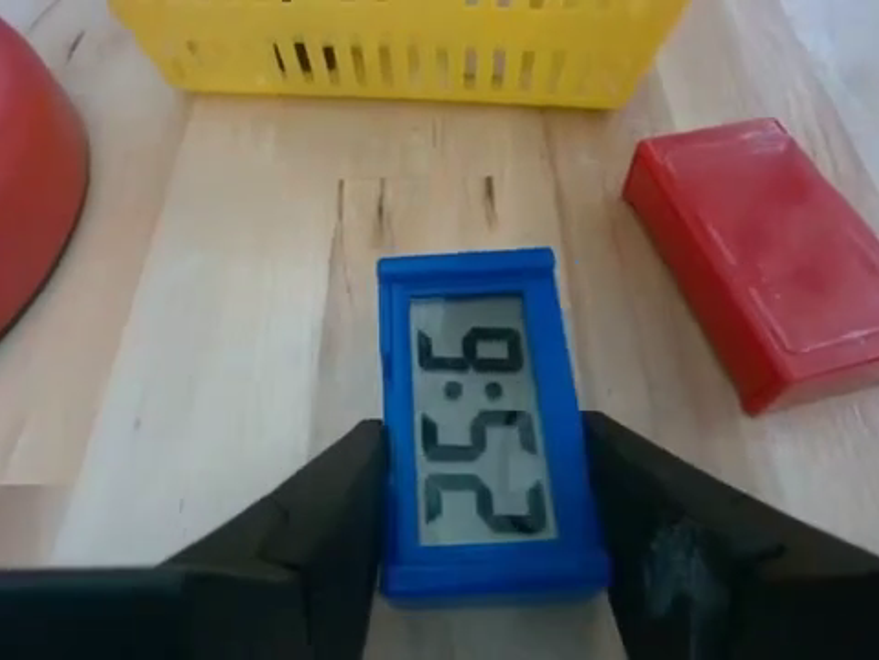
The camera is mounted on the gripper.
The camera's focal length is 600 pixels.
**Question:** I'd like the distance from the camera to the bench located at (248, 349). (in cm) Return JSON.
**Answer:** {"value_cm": 12.1}

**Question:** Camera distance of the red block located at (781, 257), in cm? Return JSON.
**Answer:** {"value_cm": 10.9}

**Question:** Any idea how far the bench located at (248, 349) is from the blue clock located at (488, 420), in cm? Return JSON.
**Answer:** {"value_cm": 5.2}

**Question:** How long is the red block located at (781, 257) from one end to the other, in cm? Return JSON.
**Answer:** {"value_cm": 5.9}

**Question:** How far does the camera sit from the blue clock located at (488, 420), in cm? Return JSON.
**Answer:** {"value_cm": 10.0}

